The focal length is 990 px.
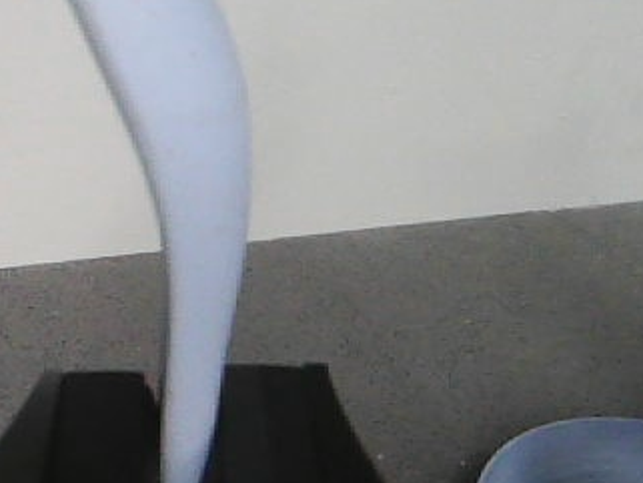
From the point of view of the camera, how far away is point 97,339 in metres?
0.65

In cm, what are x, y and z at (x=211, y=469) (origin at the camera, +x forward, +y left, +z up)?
(10.0, 1.1, -2.3)

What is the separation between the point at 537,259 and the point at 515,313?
0.312ft

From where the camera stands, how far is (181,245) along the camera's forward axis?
0.305 ft

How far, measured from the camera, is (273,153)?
764 millimetres

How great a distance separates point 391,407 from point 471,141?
11.67 inches

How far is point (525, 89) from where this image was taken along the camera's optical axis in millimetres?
845

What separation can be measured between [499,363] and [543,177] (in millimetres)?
262

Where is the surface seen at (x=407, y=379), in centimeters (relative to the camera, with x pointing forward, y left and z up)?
(66.0, -5.4, -8.9)

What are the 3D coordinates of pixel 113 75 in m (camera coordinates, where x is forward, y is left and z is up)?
(0.088, 0.019, 0.015)

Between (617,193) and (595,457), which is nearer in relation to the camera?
(595,457)

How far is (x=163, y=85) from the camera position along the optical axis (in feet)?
0.29

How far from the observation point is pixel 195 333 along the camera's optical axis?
0.10 m

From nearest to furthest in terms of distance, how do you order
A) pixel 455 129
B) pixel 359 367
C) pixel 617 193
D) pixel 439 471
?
pixel 439 471, pixel 359 367, pixel 455 129, pixel 617 193

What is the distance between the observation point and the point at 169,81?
0.09 metres

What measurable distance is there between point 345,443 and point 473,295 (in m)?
0.68

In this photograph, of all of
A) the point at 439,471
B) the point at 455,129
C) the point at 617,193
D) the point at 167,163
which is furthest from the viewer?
the point at 617,193

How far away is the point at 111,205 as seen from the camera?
0.72 meters

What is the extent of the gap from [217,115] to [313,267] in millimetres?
679

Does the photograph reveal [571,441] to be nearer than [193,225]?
No

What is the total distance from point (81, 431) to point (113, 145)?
61.5 cm

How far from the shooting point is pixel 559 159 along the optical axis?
35.48 inches

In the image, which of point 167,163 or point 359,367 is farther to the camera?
point 359,367
